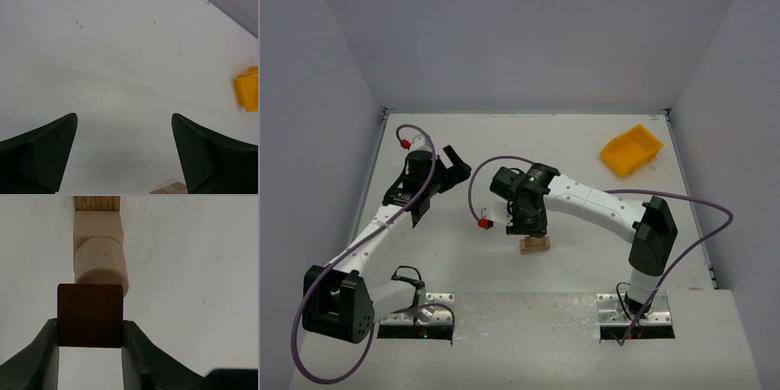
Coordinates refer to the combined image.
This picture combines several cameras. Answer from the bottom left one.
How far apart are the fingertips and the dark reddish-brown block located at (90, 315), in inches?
approx 0.6 inches
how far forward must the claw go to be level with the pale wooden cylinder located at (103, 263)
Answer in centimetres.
Around 2.6 centimetres forward.
